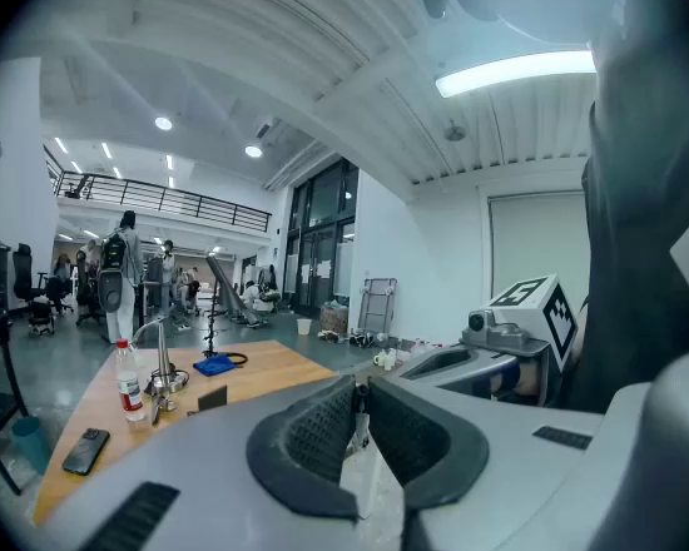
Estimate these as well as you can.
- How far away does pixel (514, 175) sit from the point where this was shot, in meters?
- Approx. 1.71 metres
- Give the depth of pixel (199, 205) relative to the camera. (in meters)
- Approx. 4.58 metres
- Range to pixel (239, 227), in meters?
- Approx. 5.40 metres
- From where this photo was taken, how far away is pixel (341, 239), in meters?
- Approx. 4.30 metres
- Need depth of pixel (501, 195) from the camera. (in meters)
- Approx. 1.96 metres
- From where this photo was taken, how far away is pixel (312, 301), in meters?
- Approx. 4.69 metres
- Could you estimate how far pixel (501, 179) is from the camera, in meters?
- Approx. 1.86 metres
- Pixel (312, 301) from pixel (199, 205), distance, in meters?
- Approx. 4.25 metres
